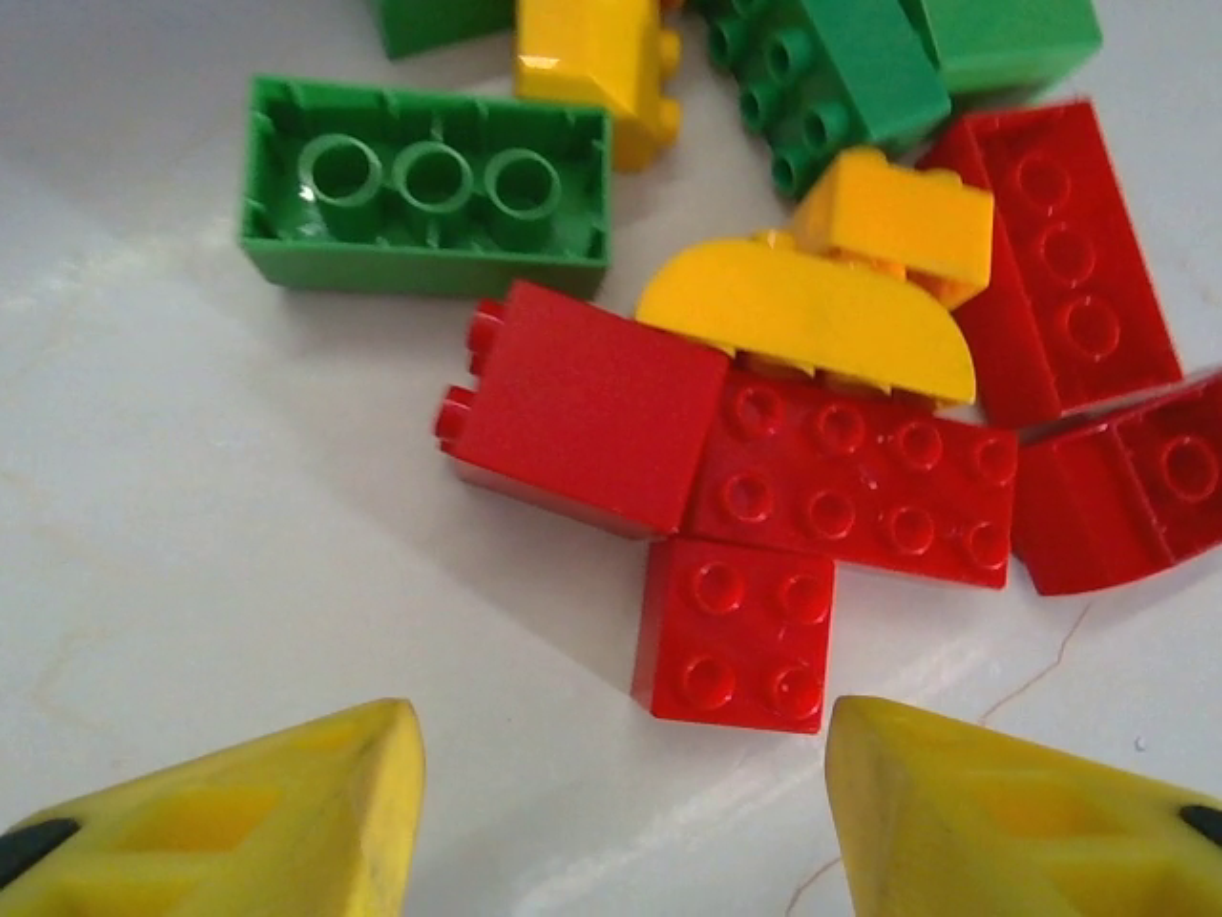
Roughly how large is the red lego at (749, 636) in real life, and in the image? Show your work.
Physical size ~ 3.4 cm
Opposite edges: (642, 624), (828, 646)
Apparent size = sqrt((828 - 642)**2 + (646 - 624)**2) = 187 px
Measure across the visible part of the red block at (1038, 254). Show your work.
Physical size ~ 6.3 cm
Opposite edges: (994, 113), (1087, 406)
Apparent size = sqrt((1087 - 994)**2 + (406 - 113)**2) = 307 px
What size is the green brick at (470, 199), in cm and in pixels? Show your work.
Physical size ~ 6.3 cm
Opposite edges: (246, 179), (608, 212)
Apparent size = sqrt((608 - 246)**2 + (212 - 179)**2) = 364 px
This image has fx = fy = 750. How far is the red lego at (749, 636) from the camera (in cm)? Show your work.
Distance = focal length * physical size / apparent size = 750 * 3.4 / 187 = 13.6 cm
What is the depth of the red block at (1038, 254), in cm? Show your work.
Distance = focal length * physical size / apparent size = 750 * 6.3 / 307 = 15.4 cm
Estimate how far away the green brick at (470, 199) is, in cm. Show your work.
Distance = focal length * physical size / apparent size = 750 * 6.3 / 364 = 13.0 cm
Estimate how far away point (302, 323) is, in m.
0.147
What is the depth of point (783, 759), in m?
0.152
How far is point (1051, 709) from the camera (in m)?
0.163
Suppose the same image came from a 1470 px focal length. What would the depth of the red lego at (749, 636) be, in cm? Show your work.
Distance = focal length * physical size / apparent size = 1470 * 3.4 / 187 = 26.7 cm
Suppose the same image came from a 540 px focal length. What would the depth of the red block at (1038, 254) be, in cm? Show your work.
Distance = focal length * physical size / apparent size = 540 * 6.3 / 307 = 11.1 cm
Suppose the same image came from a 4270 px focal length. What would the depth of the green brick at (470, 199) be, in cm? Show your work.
Distance = focal length * physical size / apparent size = 4270 * 6.3 / 364 = 73.9 cm
